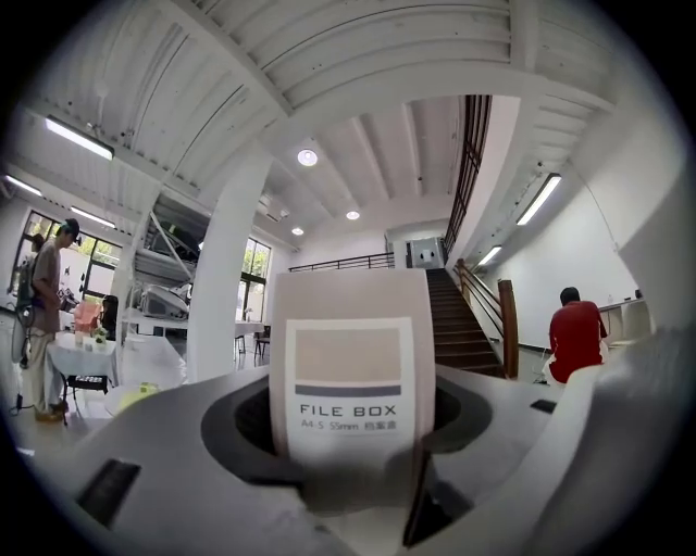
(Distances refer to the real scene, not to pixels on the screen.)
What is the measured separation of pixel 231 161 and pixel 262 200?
461.5cm

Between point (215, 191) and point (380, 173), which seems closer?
point (215, 191)

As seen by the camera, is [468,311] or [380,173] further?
[380,173]

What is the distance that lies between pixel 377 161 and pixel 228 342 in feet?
21.60

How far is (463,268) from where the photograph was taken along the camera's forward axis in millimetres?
3550

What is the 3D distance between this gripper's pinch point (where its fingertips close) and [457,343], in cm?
289.3

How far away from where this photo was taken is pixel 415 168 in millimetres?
5096

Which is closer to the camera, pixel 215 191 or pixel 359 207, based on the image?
pixel 215 191

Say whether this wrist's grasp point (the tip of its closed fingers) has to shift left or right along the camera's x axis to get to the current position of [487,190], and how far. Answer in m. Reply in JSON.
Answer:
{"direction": "right", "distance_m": 1.900}

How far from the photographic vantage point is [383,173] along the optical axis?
5.64 m

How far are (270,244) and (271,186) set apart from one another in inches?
105.73

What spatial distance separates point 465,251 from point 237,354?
18.405 feet

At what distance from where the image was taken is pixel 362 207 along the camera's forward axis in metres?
7.37

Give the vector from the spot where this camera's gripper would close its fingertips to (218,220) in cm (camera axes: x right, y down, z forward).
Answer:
(-88.8, -44.7, 78.8)

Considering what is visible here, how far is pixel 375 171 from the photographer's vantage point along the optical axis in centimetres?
533.0

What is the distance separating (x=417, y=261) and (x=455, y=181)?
3.60 meters

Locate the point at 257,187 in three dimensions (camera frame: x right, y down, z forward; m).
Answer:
(-0.768, -0.773, 1.165)

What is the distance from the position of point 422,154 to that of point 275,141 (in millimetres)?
5596

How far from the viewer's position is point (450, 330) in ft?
8.52

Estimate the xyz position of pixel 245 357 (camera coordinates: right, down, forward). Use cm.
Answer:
(-211.3, 160.5, 283.4)

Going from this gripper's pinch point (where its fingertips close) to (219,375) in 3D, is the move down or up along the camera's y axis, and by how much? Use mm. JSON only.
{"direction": "down", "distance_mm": 547}

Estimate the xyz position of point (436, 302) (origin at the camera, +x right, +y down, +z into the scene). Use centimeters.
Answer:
(208.9, 55.4, 363.1)

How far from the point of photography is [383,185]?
19.627ft

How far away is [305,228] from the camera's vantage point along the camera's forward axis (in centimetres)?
787.9

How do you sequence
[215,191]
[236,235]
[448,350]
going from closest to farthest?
[236,235] → [215,191] → [448,350]

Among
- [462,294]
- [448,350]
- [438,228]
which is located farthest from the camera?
[438,228]

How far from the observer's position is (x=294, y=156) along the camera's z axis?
4397 mm
